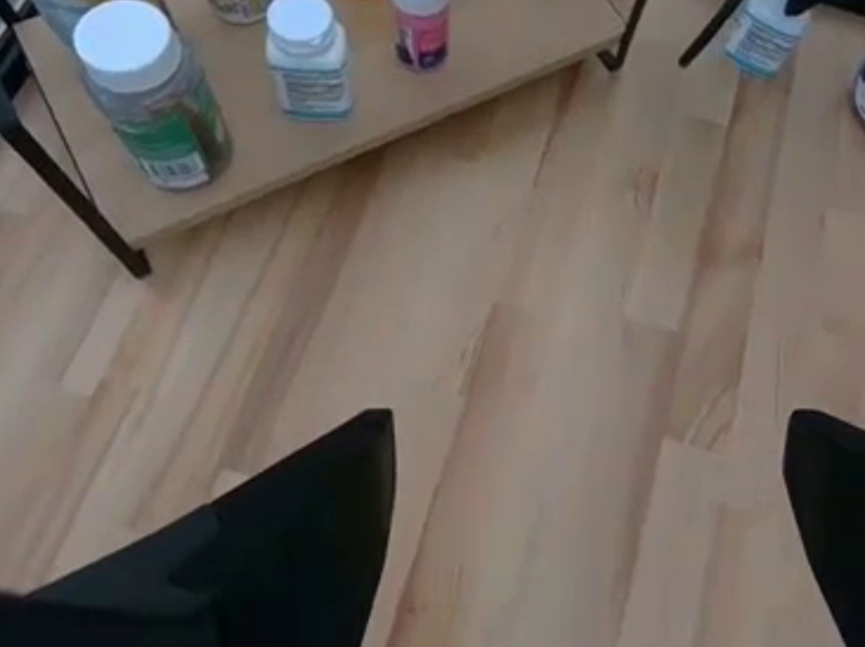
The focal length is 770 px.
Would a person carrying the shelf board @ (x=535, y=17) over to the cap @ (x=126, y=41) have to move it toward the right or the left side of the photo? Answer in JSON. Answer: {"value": "left"}
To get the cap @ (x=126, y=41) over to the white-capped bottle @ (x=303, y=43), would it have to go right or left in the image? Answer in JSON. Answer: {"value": "right"}
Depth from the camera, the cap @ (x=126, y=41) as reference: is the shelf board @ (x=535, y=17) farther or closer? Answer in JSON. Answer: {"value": "farther"}
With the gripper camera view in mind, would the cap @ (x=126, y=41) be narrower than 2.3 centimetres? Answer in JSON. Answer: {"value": false}
